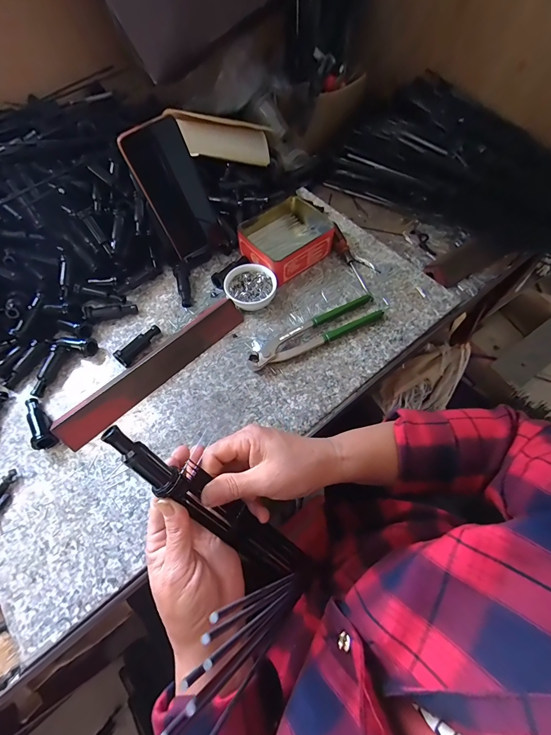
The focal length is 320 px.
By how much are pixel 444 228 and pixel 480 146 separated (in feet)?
0.432

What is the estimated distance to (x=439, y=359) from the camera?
839 millimetres

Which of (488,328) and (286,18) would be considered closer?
(286,18)

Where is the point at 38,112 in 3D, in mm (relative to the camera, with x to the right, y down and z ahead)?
(-336, -361, 448)

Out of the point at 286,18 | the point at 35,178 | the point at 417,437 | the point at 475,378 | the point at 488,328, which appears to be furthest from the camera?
the point at 488,328

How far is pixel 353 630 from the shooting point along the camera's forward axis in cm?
22.1

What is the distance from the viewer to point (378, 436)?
1.009 ft

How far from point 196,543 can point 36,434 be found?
0.752 feet

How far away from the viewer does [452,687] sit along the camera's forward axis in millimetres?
180

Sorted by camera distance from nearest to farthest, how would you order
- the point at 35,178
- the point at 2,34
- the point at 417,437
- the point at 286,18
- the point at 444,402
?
the point at 417,437, the point at 35,178, the point at 2,34, the point at 286,18, the point at 444,402

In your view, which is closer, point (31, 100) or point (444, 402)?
point (31, 100)

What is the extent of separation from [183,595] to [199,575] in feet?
0.052

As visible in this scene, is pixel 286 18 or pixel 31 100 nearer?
pixel 31 100

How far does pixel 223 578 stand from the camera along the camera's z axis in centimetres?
26.0

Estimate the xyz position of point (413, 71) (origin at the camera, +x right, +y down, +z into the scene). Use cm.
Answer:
(27.7, -59.2, 63.3)

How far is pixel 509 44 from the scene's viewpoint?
61.4 centimetres

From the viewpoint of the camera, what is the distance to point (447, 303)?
461 mm

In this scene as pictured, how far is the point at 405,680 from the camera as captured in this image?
0.199m

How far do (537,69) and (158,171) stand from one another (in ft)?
2.339

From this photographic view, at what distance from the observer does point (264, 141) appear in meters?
0.615

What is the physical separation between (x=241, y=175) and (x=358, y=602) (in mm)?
596

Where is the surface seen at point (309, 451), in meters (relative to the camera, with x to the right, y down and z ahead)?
(0.030, 0.073, 0.276)

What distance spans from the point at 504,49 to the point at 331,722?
1.056m
